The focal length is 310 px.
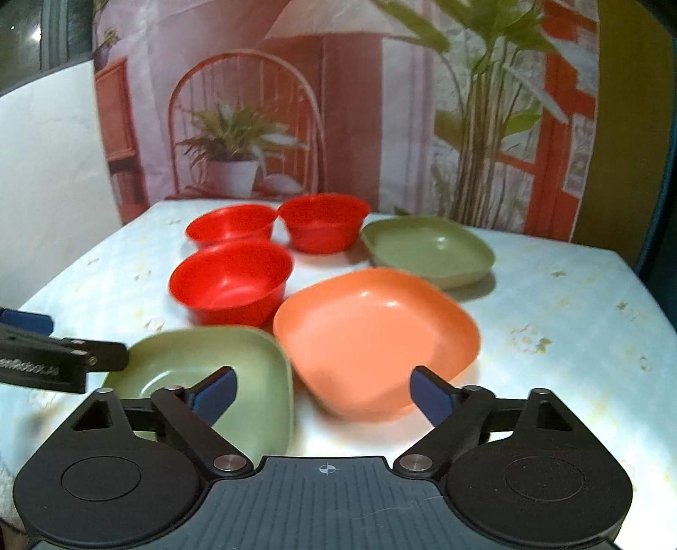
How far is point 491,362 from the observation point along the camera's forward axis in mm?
239

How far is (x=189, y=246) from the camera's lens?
43.2 centimetres

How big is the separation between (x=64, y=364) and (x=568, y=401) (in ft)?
1.116

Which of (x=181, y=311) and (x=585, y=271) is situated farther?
(x=585, y=271)

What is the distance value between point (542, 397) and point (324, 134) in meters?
0.586

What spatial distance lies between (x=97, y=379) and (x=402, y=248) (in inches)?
14.75

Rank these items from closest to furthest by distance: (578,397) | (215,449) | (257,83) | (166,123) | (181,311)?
(215,449), (578,397), (181,311), (257,83), (166,123)

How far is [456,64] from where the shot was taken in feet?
1.261

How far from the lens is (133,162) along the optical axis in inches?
28.83

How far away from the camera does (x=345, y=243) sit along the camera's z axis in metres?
0.382

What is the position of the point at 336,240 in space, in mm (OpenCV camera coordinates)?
(13, -66, 371)

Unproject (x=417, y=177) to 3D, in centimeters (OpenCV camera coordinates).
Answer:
(16.9, -21.8, 53.5)

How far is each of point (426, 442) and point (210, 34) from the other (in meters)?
0.759

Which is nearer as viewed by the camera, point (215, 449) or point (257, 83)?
point (215, 449)

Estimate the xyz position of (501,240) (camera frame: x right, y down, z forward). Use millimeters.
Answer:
(274, -87, 433)

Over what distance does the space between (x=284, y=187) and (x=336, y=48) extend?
312 mm

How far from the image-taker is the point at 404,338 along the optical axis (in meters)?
0.262

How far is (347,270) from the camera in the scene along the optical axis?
0.365 metres

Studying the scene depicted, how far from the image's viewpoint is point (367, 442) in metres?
0.189

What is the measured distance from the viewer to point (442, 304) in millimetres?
261

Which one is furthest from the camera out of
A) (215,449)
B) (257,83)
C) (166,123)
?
(166,123)

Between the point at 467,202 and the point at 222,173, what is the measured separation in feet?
1.742

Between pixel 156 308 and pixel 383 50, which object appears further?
pixel 383 50
